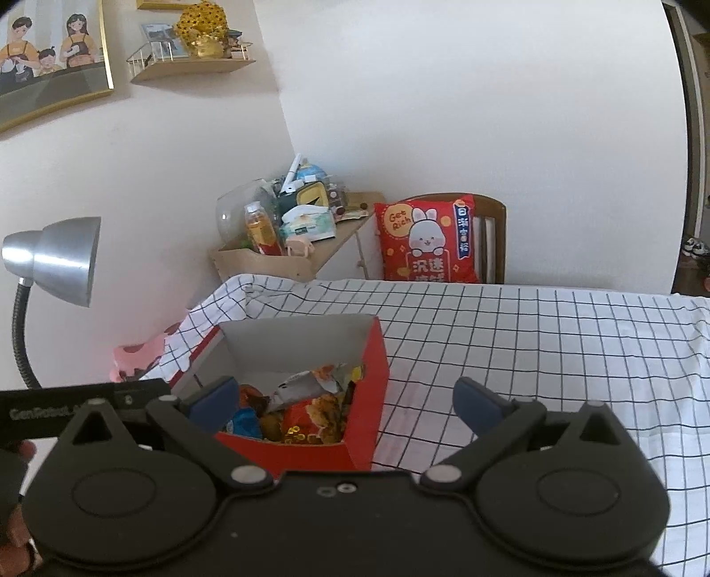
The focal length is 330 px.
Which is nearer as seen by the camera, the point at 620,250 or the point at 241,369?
the point at 241,369

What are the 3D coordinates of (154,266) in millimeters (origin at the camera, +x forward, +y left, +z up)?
(757, 512, 94)

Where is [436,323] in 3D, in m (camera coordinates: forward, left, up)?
(0.570, -0.154, -0.036)

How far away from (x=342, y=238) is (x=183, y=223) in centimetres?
47.2

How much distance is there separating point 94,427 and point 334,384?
0.38 meters

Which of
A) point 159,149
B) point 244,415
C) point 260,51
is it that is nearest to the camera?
point 244,415

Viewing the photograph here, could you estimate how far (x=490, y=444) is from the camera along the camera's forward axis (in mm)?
65

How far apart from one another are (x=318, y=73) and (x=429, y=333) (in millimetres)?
1091

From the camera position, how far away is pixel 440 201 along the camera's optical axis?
44.01 inches

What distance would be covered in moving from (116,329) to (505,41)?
4.674ft

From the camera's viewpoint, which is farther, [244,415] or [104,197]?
[104,197]

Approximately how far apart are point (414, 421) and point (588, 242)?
3.531ft

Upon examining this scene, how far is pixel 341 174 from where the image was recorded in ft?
4.17

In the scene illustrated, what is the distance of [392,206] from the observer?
114.5 cm

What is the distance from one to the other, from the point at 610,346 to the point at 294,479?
0.55 m

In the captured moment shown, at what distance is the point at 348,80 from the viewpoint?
3.375 feet

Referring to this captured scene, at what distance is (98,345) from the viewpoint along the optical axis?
0.61 metres

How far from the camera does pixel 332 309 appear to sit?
2.265ft

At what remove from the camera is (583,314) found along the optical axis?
47.6 centimetres

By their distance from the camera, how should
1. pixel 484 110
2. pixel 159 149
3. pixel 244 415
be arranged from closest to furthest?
1. pixel 244 415
2. pixel 159 149
3. pixel 484 110

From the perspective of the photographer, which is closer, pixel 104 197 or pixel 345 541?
pixel 345 541

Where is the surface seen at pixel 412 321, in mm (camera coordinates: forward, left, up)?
(590, -115, -33)

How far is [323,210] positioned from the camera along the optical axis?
0.96 metres
